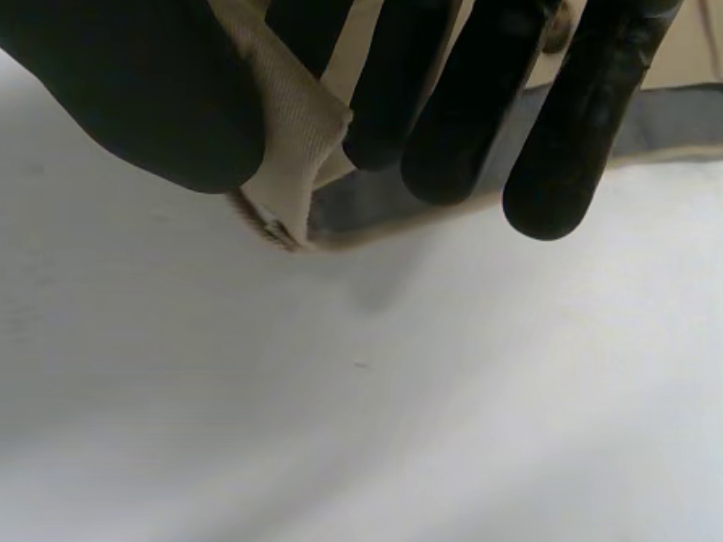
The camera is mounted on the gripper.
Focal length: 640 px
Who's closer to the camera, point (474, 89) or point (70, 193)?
Point (474, 89).
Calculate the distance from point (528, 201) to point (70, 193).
0.102 metres.
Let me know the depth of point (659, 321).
0.220 metres.
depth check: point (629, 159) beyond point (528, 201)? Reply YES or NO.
YES.
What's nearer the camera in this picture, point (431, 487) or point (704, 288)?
Point (431, 487).
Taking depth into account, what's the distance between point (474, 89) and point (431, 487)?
0.109 metres.
